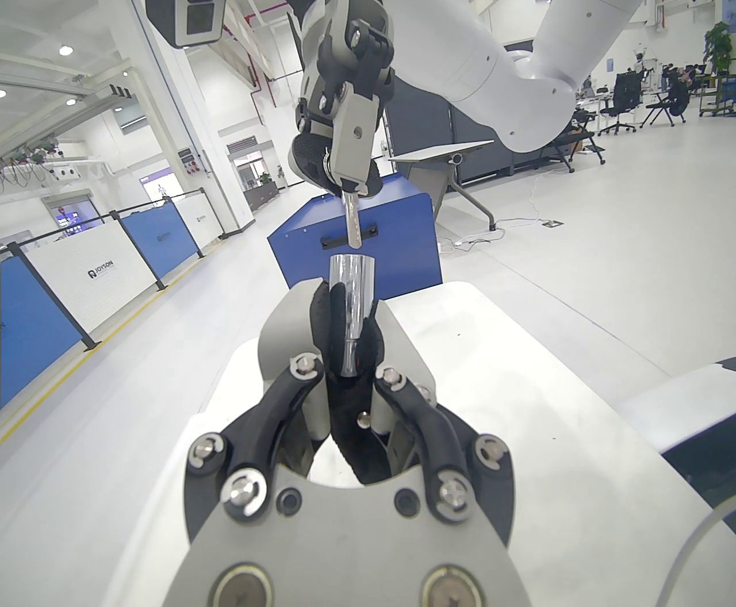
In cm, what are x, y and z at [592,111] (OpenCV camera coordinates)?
(415.5, -341.4, 436.7)

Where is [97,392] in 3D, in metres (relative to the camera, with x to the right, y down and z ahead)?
(-1.891, 0.623, 1.938)

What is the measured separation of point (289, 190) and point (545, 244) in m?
6.88

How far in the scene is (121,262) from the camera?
339.4 centimetres

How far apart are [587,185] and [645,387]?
279.6cm

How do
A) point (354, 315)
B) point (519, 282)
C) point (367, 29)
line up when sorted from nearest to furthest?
1. point (354, 315)
2. point (367, 29)
3. point (519, 282)

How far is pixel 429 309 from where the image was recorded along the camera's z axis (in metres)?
0.60

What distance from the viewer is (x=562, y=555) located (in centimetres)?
21.2

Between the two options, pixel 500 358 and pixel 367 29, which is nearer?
pixel 367 29

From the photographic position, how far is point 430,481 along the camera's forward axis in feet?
0.20

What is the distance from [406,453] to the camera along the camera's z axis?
0.08m

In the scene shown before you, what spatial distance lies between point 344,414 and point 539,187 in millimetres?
3978

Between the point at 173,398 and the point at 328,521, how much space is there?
6.439 feet

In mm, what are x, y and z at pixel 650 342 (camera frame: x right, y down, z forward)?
(1231, 140, 1051)

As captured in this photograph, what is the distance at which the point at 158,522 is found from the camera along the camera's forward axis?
30.6 cm

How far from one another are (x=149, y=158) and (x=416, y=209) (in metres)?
6.46

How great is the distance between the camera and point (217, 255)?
4926 millimetres

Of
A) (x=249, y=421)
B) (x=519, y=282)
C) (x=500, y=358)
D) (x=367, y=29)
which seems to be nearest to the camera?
(x=249, y=421)

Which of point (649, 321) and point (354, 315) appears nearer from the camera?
point (354, 315)

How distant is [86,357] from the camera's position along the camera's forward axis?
2578 mm

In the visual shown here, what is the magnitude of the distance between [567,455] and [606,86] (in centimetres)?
734.2

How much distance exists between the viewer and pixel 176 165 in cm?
475.6

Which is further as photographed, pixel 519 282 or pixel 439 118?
pixel 439 118
